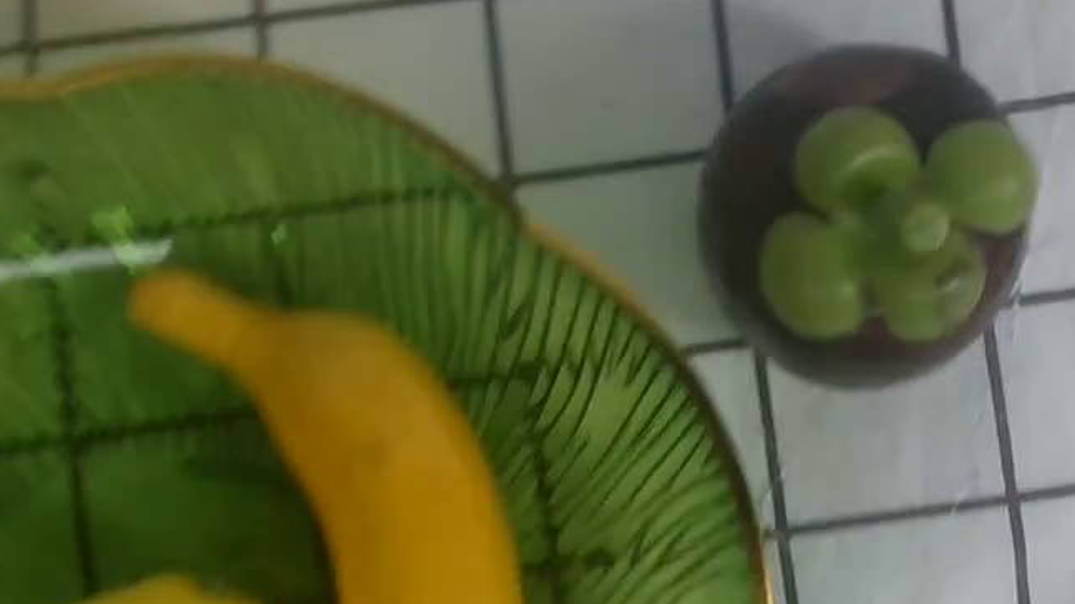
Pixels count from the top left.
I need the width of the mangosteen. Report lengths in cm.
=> The mangosteen measures 6 centimetres across.
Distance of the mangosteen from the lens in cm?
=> The mangosteen sits 25 centimetres from the camera.
